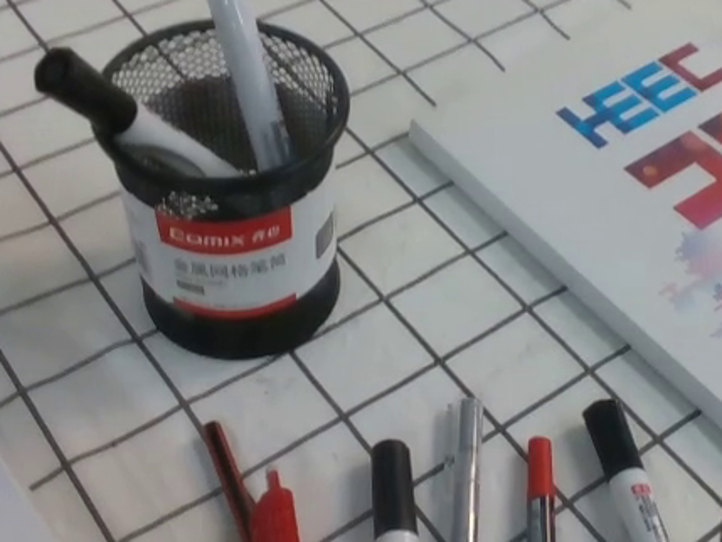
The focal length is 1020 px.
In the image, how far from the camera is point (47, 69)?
32.4cm

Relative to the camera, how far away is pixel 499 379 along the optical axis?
0.412 metres

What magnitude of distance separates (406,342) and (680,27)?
10.13 inches

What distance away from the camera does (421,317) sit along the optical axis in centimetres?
43.3

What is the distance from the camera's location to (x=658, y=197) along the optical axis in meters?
0.465

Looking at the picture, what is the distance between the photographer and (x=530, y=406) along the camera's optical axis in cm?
40.3

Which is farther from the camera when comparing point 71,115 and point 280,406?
point 71,115

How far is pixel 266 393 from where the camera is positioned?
0.408 metres

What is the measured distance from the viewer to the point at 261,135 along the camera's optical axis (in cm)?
39.6

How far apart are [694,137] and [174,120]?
9.82 inches

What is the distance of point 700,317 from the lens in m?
0.419

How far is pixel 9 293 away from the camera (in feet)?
1.454

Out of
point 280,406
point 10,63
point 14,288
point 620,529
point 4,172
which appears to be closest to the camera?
point 620,529

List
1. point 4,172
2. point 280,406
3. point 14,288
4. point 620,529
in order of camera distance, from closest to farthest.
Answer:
point 620,529, point 280,406, point 14,288, point 4,172

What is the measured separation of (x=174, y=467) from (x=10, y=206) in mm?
164

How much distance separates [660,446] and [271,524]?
153 mm

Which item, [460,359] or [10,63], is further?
[10,63]

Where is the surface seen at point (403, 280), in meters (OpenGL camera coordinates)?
(0.018, -0.004, -0.448)

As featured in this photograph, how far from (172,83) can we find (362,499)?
0.576ft

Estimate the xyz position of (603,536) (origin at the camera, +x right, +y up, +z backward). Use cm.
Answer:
(8.8, -9.7, -36.5)

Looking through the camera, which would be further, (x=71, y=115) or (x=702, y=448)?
(x=71, y=115)

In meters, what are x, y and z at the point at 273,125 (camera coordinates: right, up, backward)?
(-0.033, 0.056, -0.395)

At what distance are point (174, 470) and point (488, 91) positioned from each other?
250 millimetres
